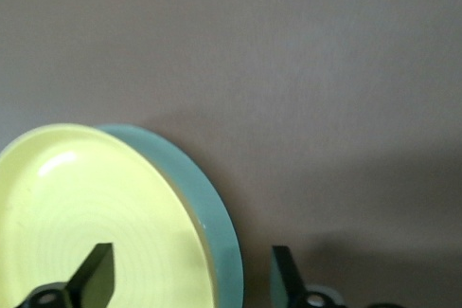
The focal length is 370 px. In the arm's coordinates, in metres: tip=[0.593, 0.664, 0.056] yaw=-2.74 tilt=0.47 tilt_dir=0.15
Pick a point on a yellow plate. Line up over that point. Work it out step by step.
Yellow plate: at (66, 189)
Where the gripper would land: (243, 229)
Error right in the picture ≈ -0.113 m
Error up in the picture ≈ 0.021 m
Picture right, in the arm's axes = (cos(yaw), sin(yaw)) = (cos(-2.74), sin(-2.74)) = (-0.920, -0.391)
Picture up, in the arm's axes = (-sin(yaw), cos(yaw)) = (0.391, -0.920)
Move = error right * picture right + error up * picture up = -0.113 * (-0.920, -0.391) + 0.021 * (0.391, -0.920) = (0.112, 0.025) m
Target = tip + move = (0.593, 0.664) + (0.112, 0.025) = (0.705, 0.689) m
Distance to move = sqrt(0.112^2 + 0.025^2) = 0.115 m
Already lined up (within 0.02 m)? 0.115 >= 0.02, so no
